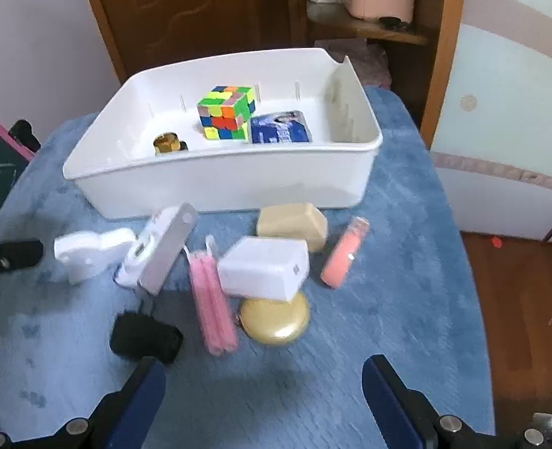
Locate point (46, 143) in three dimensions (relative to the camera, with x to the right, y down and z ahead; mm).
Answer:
(-451, -183, 496)

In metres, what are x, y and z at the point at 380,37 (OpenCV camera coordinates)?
(0.253, -0.472, 0.650)

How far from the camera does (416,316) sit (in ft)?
0.762

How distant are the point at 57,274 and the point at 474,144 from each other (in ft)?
3.321

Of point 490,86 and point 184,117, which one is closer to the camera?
point 184,117

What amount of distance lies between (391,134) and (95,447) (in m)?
0.426

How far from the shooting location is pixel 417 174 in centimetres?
33.8

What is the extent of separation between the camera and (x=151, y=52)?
123.5 centimetres

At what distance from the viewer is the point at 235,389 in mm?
207

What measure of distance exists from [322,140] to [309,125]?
0.129 ft

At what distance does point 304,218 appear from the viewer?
255mm

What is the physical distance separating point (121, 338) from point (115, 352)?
14 millimetres

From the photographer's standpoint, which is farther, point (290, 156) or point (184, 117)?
point (184, 117)

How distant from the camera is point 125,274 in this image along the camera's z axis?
0.831 feet

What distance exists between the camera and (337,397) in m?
0.198

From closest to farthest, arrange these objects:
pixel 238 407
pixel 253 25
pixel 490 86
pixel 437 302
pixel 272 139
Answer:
1. pixel 238 407
2. pixel 437 302
3. pixel 272 139
4. pixel 490 86
5. pixel 253 25

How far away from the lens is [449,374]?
0.649 feet

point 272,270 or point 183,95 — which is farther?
point 183,95

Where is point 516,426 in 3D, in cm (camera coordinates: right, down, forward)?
(78.0, 58.5, 61.6)

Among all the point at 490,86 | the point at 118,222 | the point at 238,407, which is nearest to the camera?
the point at 238,407

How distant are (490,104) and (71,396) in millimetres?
1021

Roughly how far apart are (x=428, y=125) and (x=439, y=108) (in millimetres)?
62

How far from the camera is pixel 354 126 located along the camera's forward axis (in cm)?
33.8
